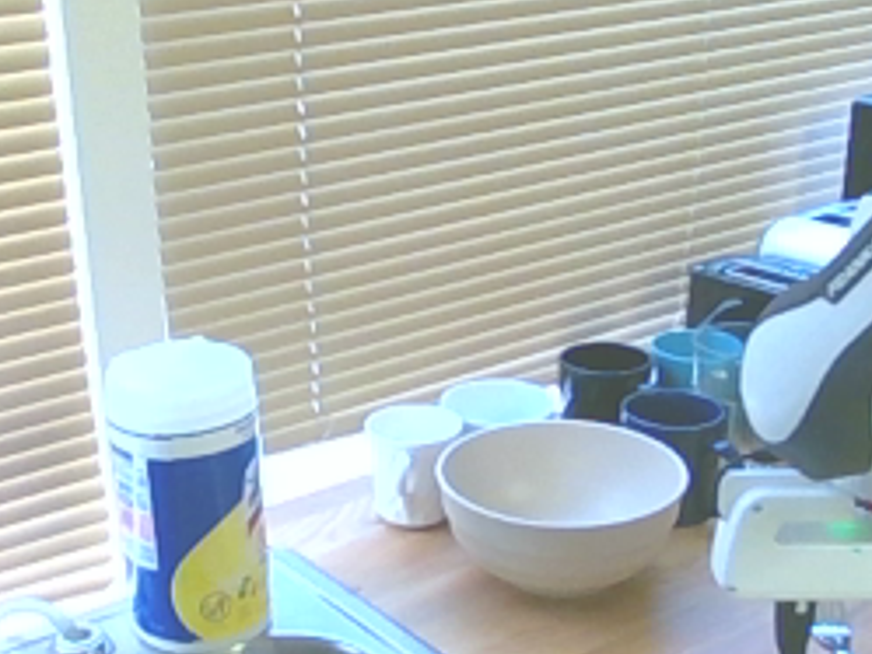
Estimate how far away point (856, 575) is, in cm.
84.1
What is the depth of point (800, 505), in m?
0.827
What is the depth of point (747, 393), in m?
0.711
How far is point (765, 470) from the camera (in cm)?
83.7
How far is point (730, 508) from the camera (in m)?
0.840
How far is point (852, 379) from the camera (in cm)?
64.4
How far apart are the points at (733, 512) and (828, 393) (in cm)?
18.9
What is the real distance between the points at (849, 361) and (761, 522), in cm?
21.2
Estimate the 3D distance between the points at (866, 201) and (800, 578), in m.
0.230
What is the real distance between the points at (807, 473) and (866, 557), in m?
0.172
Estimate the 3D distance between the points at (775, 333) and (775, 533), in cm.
19.1
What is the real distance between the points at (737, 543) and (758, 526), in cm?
1.6
